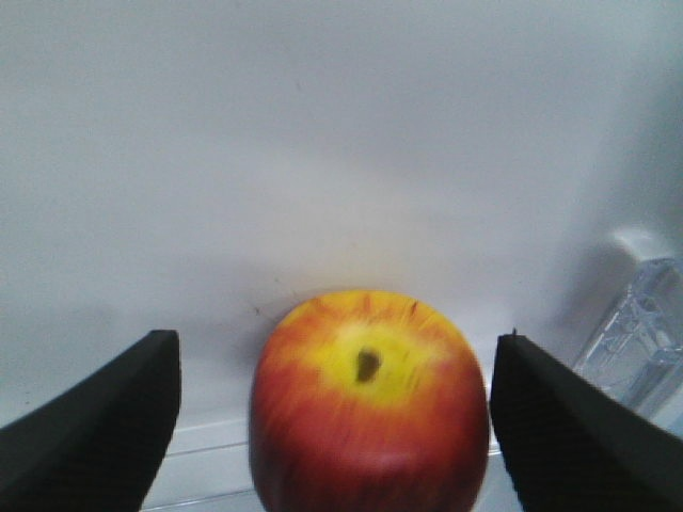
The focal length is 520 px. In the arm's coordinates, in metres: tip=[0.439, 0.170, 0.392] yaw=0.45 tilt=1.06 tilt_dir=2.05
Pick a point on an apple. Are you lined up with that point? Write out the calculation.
Apple: at (368, 415)
Spot straight below the gripper: (342, 392)
Error right in the image ≈ 0.006 m
Error up in the image ≈ -0.005 m
Image right, in the arm's axes = (cos(yaw), sin(yaw)) = (cos(0.45), sin(0.45)) = (0.900, 0.435)
Image up, in the arm's axes = (-sin(yaw), cos(yaw)) = (-0.435, 0.900)
Move = error right × image right + error up × image up = 0.006 × (0.900, 0.435) + (-0.005) × (-0.435, 0.900) = (0.008, -0.002) m
Target = tip + move = (0.439, 0.170) + (0.008, -0.002) = (0.447, 0.168) m
Distance to move = √(0.008² + (-0.002)²) = 0.008 m
Lined up (within 0.02 m)? 0.008 < 0.02, so yes
